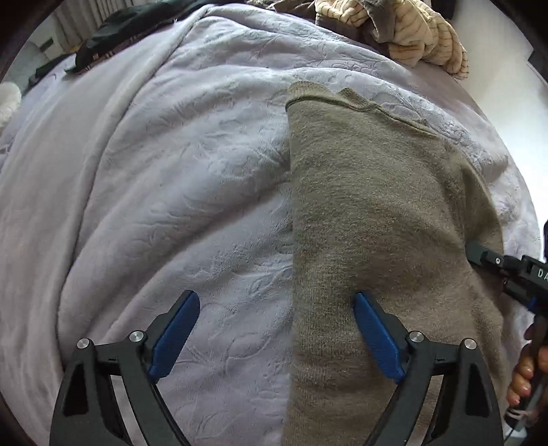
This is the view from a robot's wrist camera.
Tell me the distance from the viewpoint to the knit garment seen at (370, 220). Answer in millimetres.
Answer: 112 millimetres
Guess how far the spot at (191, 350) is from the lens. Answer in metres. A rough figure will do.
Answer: 0.12 metres
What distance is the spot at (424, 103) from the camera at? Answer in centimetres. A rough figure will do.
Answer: 18 centimetres
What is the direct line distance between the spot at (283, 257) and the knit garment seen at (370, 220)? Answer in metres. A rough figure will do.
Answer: 0.07 metres
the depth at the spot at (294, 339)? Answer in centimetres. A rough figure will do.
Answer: 12 centimetres
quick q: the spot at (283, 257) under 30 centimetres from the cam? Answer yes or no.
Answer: yes
